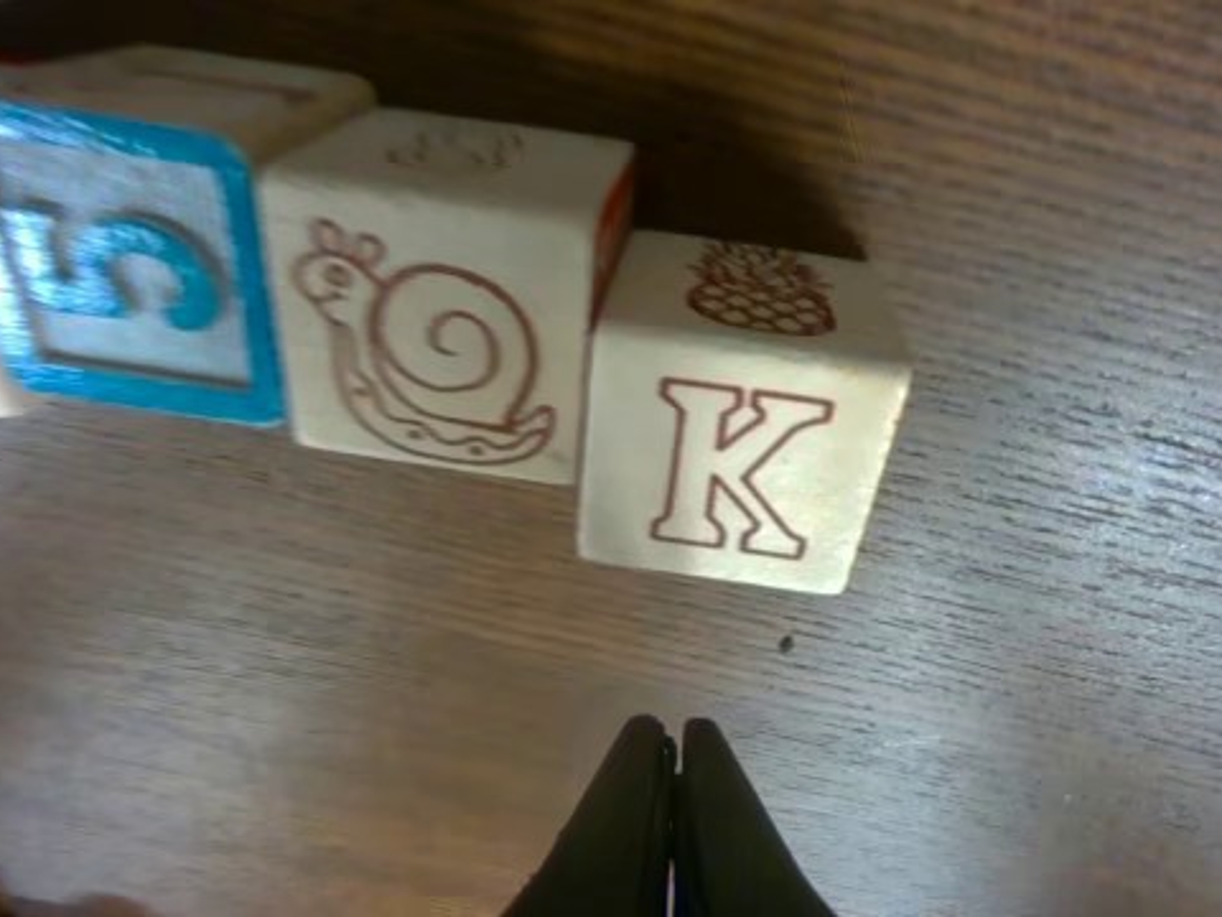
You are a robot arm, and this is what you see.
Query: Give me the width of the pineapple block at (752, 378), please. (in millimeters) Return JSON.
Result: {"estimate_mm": 30}
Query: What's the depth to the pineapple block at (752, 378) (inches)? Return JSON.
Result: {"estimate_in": 3.2}
